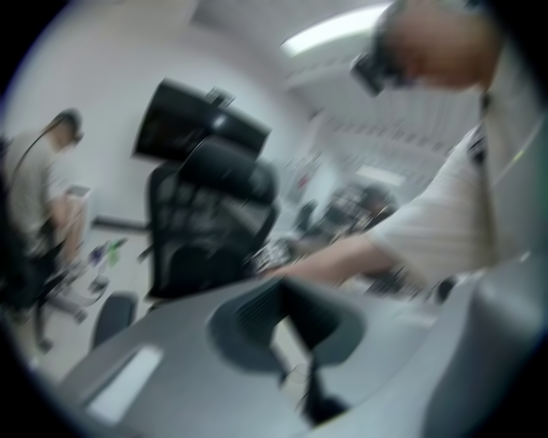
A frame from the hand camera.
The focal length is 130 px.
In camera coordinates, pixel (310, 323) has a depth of 7cm.
